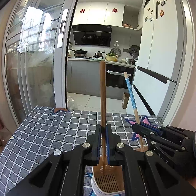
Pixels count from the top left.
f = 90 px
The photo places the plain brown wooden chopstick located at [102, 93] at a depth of 108 mm.
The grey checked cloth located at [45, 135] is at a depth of 315 mm.
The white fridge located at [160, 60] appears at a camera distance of 564 mm.
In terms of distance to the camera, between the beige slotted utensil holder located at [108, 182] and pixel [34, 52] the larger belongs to pixel [34, 52].
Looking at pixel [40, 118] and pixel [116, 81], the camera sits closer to pixel [40, 118].
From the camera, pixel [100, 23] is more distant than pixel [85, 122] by 1044 mm.
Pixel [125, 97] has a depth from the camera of 1582 mm.
